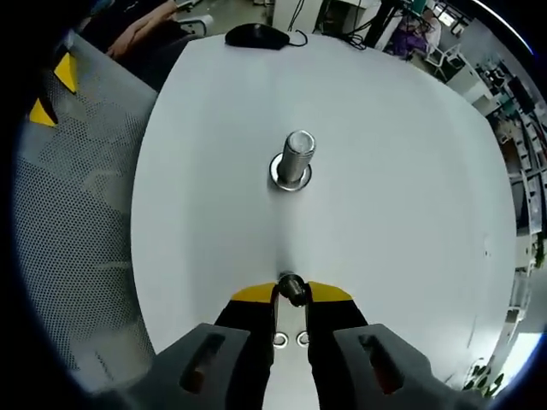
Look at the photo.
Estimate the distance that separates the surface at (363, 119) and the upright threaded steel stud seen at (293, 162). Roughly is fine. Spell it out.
Fifteen centimetres.
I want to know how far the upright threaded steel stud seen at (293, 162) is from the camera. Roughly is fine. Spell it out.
Twelve centimetres.
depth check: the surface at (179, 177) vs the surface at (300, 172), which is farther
The surface at (179, 177).
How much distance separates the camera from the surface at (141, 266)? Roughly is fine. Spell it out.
Thirteen centimetres.
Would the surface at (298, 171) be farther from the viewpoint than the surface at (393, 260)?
No.
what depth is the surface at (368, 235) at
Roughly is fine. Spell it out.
Seventeen centimetres.
